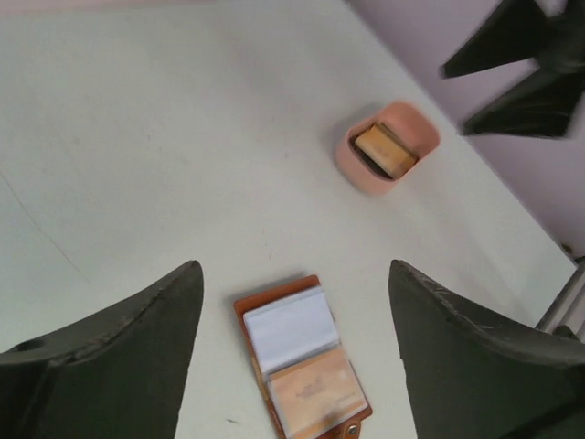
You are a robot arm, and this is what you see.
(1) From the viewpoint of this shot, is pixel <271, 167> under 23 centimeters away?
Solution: No
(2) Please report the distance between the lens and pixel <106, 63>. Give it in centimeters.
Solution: 50.8 centimeters
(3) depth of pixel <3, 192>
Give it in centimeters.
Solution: 38.6 centimeters
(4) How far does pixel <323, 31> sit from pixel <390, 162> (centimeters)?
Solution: 31.0 centimeters
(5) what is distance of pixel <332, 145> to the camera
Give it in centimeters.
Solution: 58.5 centimeters
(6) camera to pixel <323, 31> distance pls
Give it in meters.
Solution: 0.725 meters
